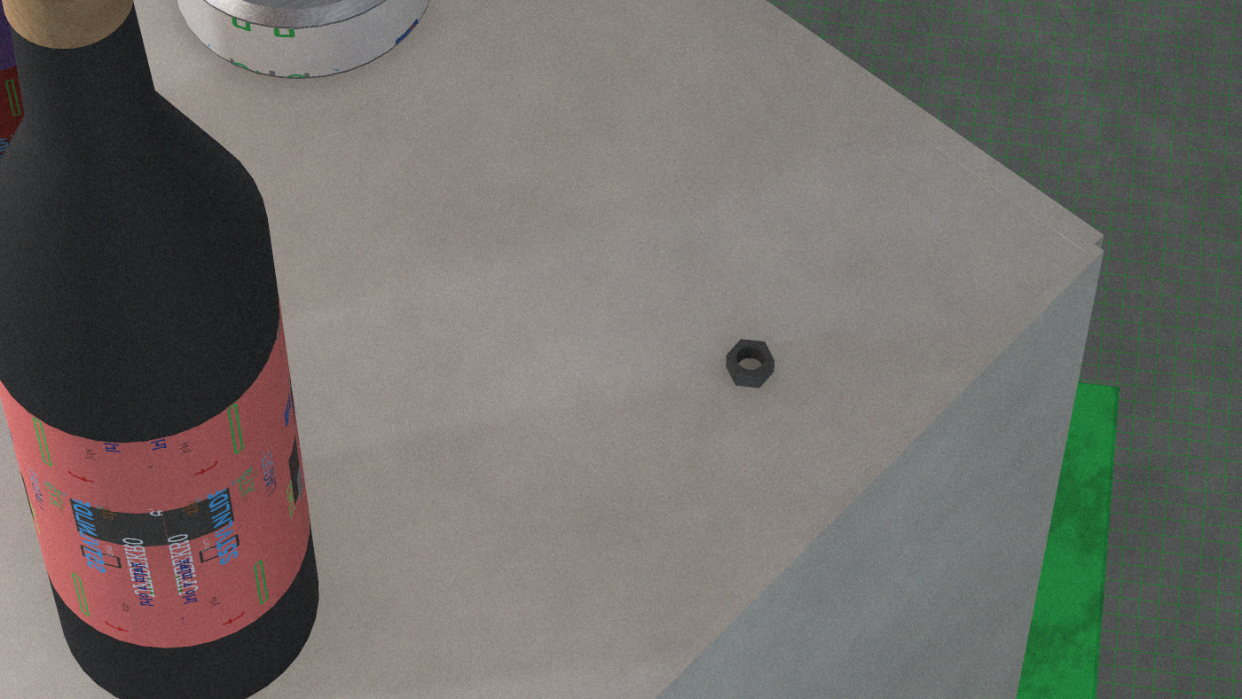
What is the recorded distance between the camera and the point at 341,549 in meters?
1.094

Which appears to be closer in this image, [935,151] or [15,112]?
[15,112]

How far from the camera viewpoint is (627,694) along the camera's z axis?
1.068 meters

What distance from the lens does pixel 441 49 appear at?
3.920ft

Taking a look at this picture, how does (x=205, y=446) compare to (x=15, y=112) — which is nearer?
(x=205, y=446)

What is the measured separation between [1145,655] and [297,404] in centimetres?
151.0

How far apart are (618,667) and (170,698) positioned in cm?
12.9

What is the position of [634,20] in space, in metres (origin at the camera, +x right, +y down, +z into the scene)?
(0.004, -0.107, 1.201)

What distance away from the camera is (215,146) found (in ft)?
3.015

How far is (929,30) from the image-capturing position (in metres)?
2.840

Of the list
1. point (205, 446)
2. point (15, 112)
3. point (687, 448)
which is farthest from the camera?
point (687, 448)

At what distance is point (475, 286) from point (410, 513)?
0.273ft

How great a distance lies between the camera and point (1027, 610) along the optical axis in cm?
134.2

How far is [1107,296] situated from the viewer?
8.883 feet

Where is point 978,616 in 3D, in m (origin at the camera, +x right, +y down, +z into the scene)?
(0.125, 0.094, 1.293)

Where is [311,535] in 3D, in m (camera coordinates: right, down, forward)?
(-0.089, 0.054, 1.065)

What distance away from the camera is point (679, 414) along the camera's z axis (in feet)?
3.673

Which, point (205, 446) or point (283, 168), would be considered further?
point (283, 168)

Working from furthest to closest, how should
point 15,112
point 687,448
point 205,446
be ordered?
point 687,448, point 15,112, point 205,446

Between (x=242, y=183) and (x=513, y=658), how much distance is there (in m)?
0.209

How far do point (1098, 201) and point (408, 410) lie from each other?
1.691 m

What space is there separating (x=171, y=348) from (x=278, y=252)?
244 mm

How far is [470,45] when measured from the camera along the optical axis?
1.196 metres
